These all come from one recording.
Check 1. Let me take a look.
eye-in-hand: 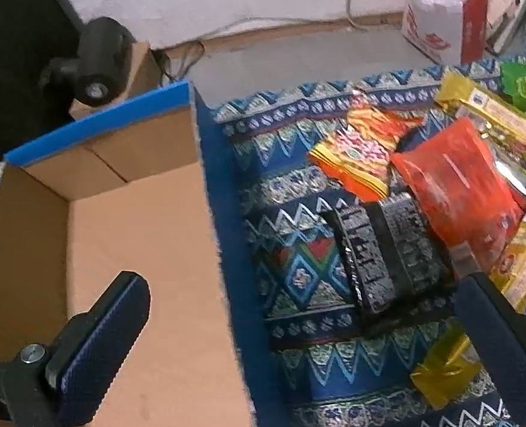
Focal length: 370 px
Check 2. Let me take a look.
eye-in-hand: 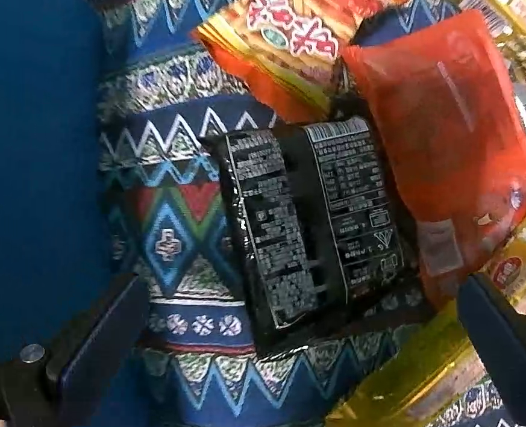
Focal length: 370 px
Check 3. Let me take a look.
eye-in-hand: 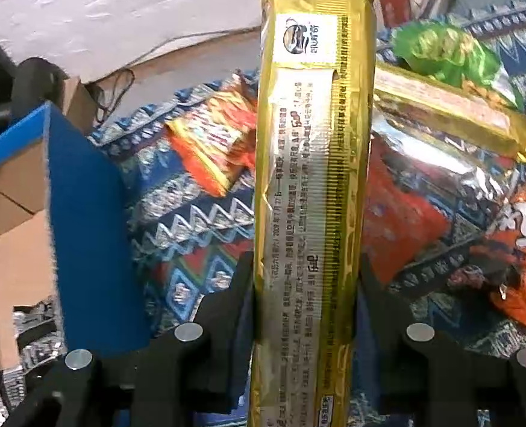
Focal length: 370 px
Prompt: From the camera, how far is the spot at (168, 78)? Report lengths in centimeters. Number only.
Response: 91.9

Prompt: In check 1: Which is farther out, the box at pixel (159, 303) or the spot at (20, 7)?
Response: spot at (20, 7)

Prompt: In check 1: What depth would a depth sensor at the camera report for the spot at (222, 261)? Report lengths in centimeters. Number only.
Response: 22.3

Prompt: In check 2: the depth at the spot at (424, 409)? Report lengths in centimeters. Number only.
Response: 15.1

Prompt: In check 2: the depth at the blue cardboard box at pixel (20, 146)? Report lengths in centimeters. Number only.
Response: 12.5

